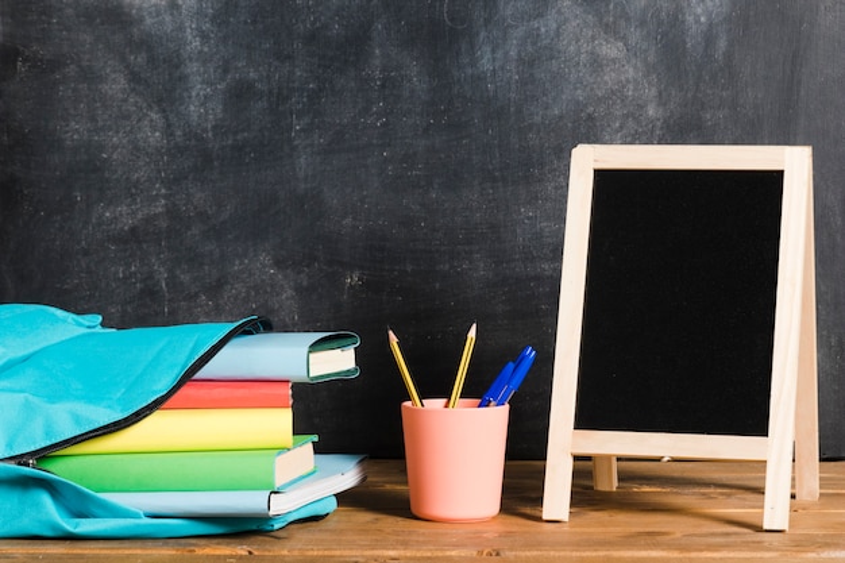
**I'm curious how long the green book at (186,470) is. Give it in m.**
0.21

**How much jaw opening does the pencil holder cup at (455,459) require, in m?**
0.08

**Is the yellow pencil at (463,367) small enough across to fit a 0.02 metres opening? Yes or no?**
Yes.

